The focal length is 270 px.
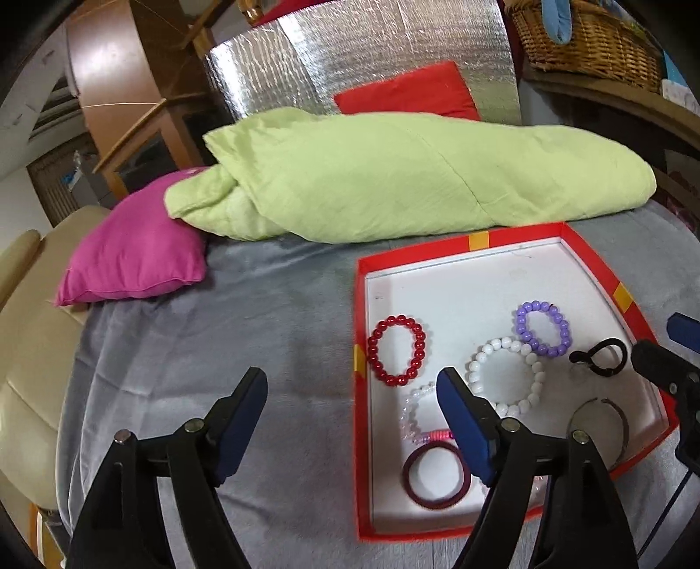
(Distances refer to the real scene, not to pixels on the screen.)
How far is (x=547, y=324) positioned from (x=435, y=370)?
11.4 centimetres

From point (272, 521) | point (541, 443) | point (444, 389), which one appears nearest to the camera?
point (541, 443)

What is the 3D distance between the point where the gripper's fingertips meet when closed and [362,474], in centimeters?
8.3

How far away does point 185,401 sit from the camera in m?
0.262

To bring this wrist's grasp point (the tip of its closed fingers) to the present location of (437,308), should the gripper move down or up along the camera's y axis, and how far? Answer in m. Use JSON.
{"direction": "up", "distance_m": 0.027}

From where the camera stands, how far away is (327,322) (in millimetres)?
289

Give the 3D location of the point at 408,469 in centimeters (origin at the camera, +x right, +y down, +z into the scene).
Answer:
(4.1, 11.6, 15.6)

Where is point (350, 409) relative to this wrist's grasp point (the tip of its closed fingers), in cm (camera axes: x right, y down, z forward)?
(0.1, 5.7, 8.3)

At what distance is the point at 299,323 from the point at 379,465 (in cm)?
18.1

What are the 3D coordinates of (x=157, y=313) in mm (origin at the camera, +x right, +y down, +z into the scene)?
(-386, 25, 439)

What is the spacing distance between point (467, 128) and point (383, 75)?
58.0 cm

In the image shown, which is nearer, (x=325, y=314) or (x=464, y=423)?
(x=464, y=423)

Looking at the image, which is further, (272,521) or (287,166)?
(287,166)

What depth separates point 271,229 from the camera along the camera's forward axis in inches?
14.62

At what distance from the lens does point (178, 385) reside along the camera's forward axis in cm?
28.6

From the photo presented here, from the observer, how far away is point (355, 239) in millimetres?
356

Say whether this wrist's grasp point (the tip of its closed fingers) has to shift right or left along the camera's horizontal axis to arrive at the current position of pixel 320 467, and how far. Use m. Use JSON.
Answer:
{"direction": "left", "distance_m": 0.023}

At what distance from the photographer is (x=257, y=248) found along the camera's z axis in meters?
0.423

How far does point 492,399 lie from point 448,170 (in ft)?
0.858

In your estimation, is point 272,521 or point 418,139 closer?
point 272,521

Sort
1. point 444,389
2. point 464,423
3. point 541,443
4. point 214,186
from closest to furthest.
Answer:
point 541,443 < point 464,423 < point 444,389 < point 214,186

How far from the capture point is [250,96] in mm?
666

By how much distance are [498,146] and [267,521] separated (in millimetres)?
474

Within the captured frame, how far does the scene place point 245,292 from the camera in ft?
1.306

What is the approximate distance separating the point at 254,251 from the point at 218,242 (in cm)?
8.7

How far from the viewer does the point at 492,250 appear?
27.3cm

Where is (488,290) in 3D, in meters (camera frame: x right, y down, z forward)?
(0.138, -0.010, 0.242)
